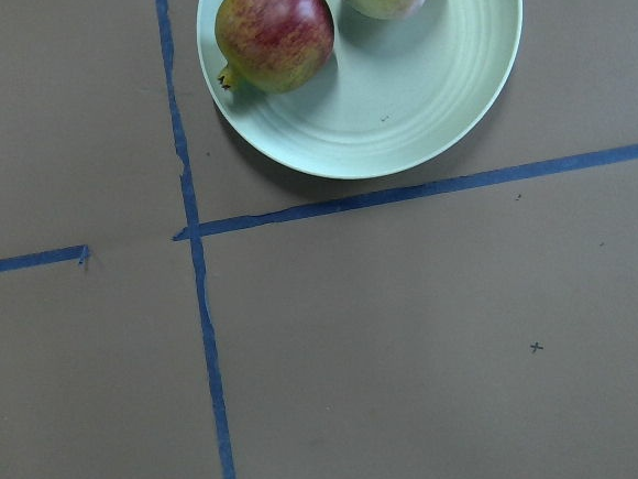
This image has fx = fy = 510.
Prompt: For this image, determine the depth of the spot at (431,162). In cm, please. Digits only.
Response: 37.9

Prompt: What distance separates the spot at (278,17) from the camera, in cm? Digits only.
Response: 31.5

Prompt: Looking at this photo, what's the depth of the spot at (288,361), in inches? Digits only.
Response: 15.4

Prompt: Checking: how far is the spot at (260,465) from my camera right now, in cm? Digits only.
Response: 39.1

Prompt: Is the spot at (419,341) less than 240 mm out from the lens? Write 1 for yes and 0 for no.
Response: 0

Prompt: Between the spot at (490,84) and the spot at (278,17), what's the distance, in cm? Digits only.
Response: 15.0

